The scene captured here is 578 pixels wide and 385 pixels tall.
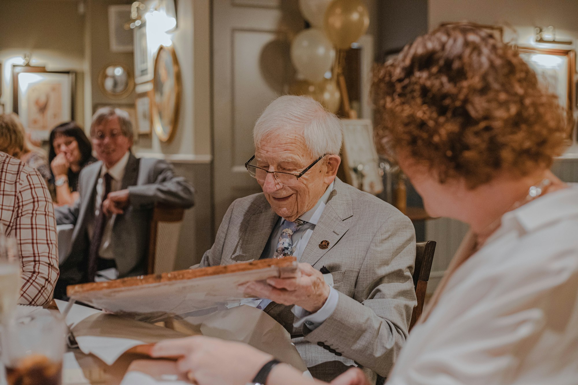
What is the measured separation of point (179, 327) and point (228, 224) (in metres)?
0.58

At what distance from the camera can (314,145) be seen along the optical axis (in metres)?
1.62

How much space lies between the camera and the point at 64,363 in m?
1.00

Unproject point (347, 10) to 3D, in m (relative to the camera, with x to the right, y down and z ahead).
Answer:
(0.50, -1.55, 4.25)

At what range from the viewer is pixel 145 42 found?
5.85 m

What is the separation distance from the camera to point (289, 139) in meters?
1.58

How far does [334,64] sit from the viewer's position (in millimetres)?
5004

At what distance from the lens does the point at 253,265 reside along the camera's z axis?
86 centimetres

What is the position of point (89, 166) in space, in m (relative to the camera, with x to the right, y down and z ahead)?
(-1.48, -0.19, 3.70)

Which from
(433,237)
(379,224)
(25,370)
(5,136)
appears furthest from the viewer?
(433,237)

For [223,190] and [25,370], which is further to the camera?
[223,190]

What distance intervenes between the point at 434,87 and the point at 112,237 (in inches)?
116

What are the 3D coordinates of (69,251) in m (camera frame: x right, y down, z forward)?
(-1.42, 0.38, 3.23)

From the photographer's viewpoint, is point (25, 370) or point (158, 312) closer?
point (25, 370)

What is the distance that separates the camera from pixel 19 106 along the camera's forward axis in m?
7.20

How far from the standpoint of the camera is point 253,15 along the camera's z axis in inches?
195

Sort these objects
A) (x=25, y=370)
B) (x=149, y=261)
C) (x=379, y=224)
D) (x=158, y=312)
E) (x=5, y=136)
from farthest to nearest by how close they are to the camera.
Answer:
(x=149, y=261), (x=5, y=136), (x=379, y=224), (x=158, y=312), (x=25, y=370)

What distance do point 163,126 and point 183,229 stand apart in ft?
3.89

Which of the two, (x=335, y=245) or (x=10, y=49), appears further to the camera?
(x=10, y=49)

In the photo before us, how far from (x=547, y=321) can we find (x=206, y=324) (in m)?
0.78

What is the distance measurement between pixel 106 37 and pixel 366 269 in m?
6.41

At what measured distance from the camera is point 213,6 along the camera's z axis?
4.74 metres

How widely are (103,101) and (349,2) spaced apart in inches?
159
